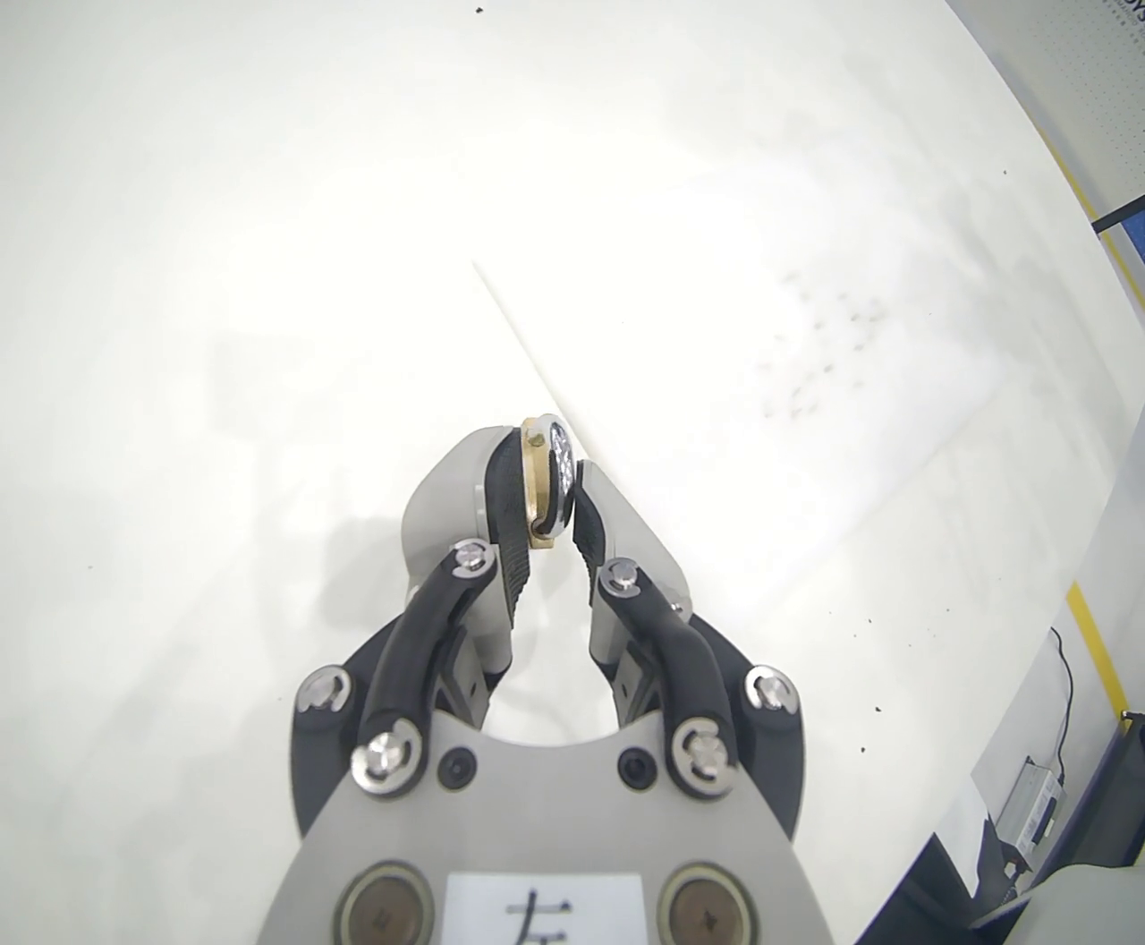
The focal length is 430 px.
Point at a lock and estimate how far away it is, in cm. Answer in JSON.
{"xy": [541, 470], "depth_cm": 12.0}
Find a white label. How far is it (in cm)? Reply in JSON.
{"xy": [546, 909], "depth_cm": 4.6}
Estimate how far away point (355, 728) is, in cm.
6.9
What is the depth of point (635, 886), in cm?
4.8
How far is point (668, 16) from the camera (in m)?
0.246
